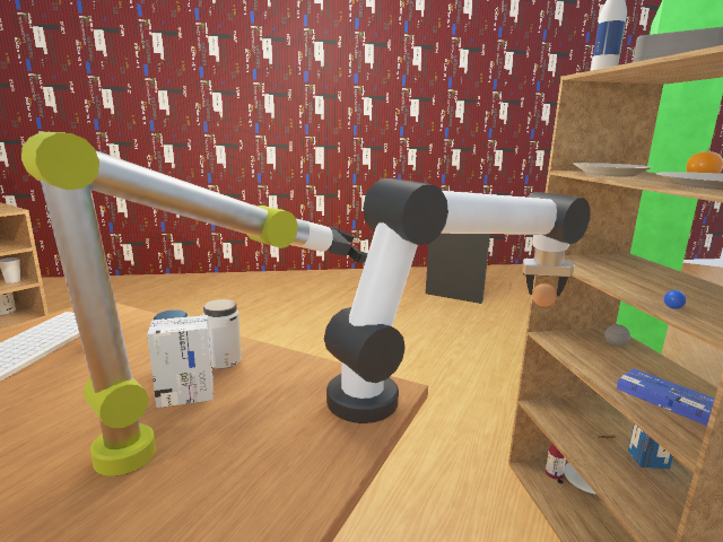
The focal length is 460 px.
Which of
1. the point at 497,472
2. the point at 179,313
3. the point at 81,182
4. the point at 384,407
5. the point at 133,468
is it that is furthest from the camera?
the point at 497,472

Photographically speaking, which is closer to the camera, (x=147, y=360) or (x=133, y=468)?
(x=133, y=468)

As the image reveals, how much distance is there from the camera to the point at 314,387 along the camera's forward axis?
915 millimetres

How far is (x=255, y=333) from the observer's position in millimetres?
2594

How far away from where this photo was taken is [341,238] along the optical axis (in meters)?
0.929

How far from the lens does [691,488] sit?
0.870m

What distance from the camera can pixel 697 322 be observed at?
0.900 m

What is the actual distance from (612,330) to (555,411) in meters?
0.327

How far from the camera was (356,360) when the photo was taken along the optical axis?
2.499 ft

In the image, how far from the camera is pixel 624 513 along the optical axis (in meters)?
1.076

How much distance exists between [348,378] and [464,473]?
0.966 meters

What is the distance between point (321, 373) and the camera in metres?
0.971

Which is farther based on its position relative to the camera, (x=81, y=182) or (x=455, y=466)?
(x=455, y=466)

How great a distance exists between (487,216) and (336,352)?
1.257 ft

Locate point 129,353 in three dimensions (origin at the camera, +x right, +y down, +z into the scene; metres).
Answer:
(-0.527, 0.189, 1.036)

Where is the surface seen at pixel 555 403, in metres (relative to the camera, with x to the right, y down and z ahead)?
(0.642, 0.440, 1.511)

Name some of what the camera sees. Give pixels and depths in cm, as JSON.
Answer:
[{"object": "box", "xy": [181, 360], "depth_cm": 82.6}, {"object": "ball", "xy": [543, 295], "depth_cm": 110.4}, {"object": "jar", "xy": [224, 333], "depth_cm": 95.1}]

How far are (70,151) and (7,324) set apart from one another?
1782 mm
